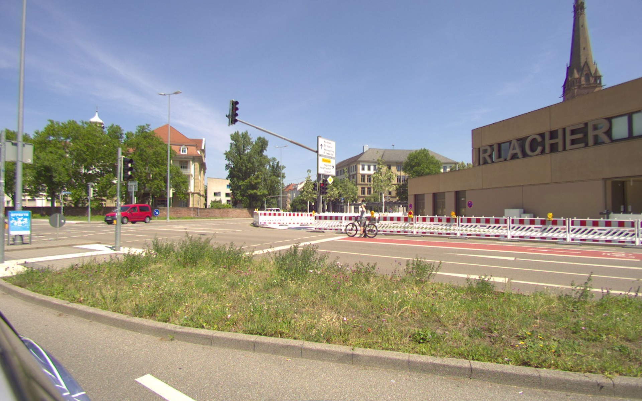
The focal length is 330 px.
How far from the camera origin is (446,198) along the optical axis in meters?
29.4

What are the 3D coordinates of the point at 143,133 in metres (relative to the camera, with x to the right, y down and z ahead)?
(-35.72, -13.29, 69.19)

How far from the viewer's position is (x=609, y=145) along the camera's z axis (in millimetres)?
17304

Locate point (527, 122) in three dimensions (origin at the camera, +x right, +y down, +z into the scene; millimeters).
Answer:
(13817, -4855, 21789)

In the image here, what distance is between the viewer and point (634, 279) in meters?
6.94

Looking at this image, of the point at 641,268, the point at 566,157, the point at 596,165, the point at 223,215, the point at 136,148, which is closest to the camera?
the point at 641,268

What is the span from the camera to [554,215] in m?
20.0

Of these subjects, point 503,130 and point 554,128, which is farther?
point 503,130

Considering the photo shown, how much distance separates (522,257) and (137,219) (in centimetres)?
3075

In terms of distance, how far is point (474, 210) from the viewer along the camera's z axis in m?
26.2

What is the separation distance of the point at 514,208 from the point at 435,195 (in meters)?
8.94

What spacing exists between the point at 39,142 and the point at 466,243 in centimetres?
7536

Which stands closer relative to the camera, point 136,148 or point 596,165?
point 596,165

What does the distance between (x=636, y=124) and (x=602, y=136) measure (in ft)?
4.62

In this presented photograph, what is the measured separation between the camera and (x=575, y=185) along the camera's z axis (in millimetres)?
18910

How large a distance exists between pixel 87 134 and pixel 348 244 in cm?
7165

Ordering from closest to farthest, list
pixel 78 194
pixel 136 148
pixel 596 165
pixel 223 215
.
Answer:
pixel 596 165 < pixel 78 194 < pixel 136 148 < pixel 223 215

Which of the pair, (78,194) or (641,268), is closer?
(641,268)

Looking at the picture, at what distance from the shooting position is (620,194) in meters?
18.0

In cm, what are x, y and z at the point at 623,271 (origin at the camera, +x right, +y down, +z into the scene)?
(703, 160, 764)

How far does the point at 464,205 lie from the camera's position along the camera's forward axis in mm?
27591

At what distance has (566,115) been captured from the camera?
63.9 ft

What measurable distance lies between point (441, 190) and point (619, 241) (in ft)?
55.8
